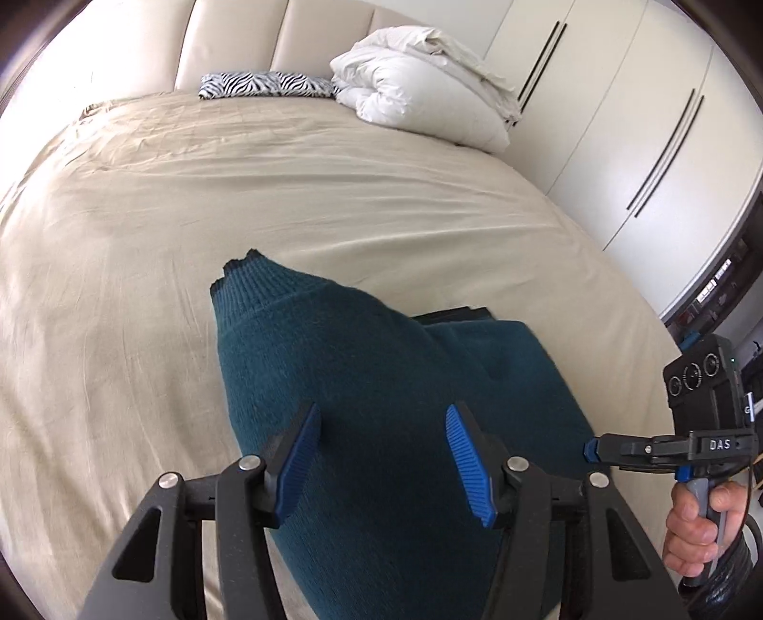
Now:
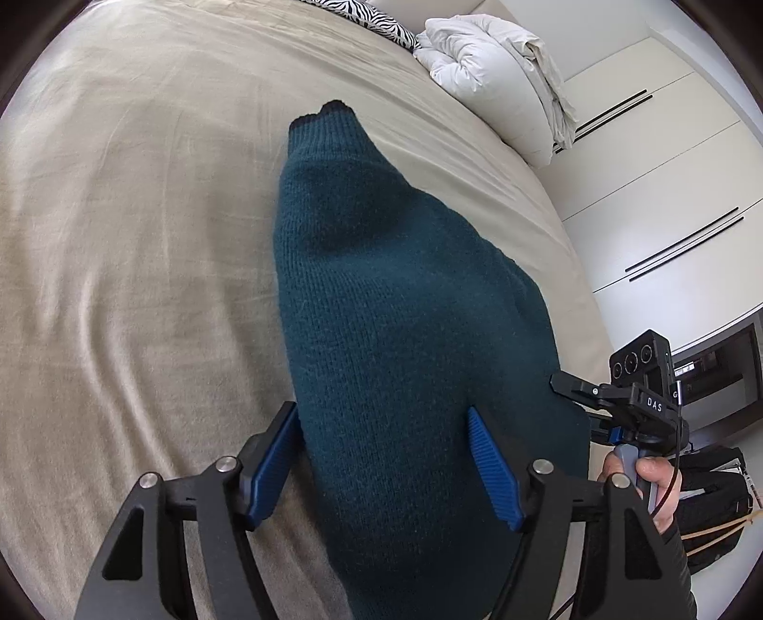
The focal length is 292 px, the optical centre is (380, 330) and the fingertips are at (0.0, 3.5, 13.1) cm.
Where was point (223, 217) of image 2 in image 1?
[186, 420]
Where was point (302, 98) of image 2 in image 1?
[215, 252]
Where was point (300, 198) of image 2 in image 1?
[233, 373]
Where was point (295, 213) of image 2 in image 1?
[235, 389]
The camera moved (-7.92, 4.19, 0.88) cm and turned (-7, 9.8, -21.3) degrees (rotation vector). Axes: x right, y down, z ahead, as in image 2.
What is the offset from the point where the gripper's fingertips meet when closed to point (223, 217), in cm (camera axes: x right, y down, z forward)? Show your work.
Match in image 1: (186, 420)
Lens distortion: too large to triangulate
Estimated depth: about 11.6 cm
Right of the camera: about -7.4 cm
Down from the camera: about -5.3 cm
Offset = (right, down, depth) - fingertips = (-7.4, -5.3, 11.6) - (0.0, 3.5, 13.1) = (-7.4, -8.8, -1.5) cm
Between the fingers? no
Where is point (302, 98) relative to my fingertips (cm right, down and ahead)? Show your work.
Match in image 1: (215, 252)
Lens distortion: significant, but it mostly cancels in the depth
Without the rotation = (215, 252) rotated by (7, -9.8, 21.3) degrees = (186, 125)
Parallax in x = 186 - 302 = -116 px
Pixels from centre = 186 - 380 = -194 px
Depth = (focal length * move right - pixels from centre * move ahead) / parallax = (292 * (-7.92) - (-194) * 0.88) / (-116) = (-2312.64 - (-170.72)) / (-116) = -2141.92 / (-116) = 18.5 cm
Right of the camera: about -6.6 cm
Down from the camera: about -19.8 cm
Offset = (right, down, depth) - fingertips = (-6.6, -19.8, 18.5) - (0.0, 3.5, 13.1) = (-6.6, -23.3, 5.4) cm
Between the fingers? no
